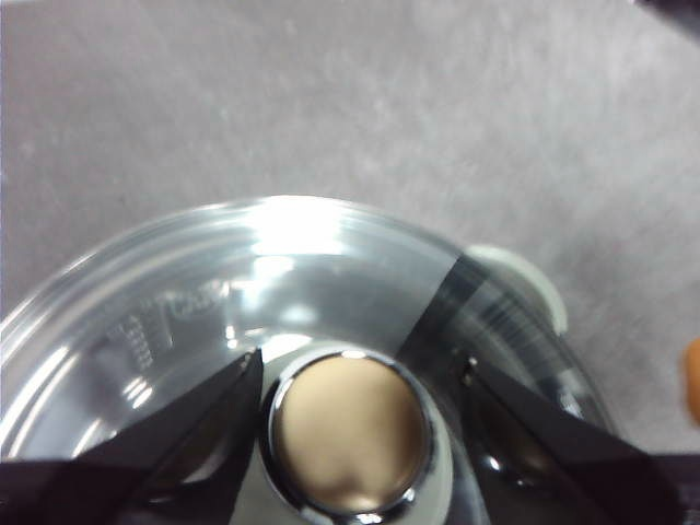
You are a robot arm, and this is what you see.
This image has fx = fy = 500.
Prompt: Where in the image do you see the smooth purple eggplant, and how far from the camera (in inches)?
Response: This photo doesn't show any smooth purple eggplant.

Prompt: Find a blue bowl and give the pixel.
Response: I can't see the blue bowl here.

